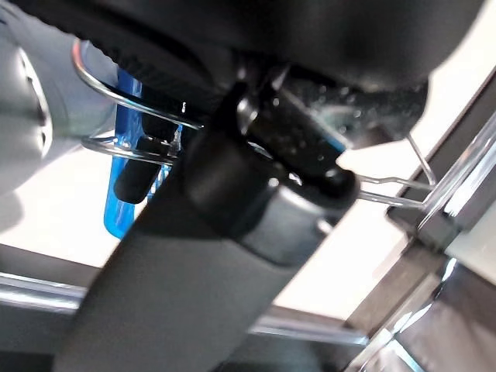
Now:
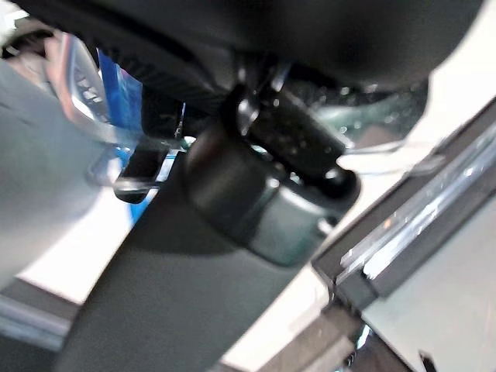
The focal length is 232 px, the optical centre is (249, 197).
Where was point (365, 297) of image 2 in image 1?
[448, 233]
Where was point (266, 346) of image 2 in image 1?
[354, 293]
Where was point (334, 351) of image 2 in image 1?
[421, 289]
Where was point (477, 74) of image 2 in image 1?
out of view
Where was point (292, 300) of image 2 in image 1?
[372, 251]
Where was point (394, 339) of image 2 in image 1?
[485, 267]
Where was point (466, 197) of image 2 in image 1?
out of view
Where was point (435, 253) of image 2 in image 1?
out of view
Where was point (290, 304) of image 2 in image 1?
[370, 255]
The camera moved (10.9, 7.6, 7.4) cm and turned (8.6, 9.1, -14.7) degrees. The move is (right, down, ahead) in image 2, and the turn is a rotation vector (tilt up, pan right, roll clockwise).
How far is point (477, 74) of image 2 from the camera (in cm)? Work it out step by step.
Match in image 1: out of view, so can't triangulate
Estimated depth ≈ 86.1 cm
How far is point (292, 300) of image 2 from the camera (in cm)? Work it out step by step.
Match in image 1: (372, 251)
Lens distortion: small
Without the rotation = (372, 251) rotated by (-8.6, -9.1, 14.7) degrees = (312, 309)
Disparity in x = 312 − 292 = 20 px
Pixels from centre = 312 − 249 = 63 px
Depth = (focal length × move right − pixels from centre × move ahead) / disparity = (232 × 10.9 − 63 × 7.4) / 20 = (2528.8 − 466.2) / 20 = 2062.6 / 20 = 103.1 cm
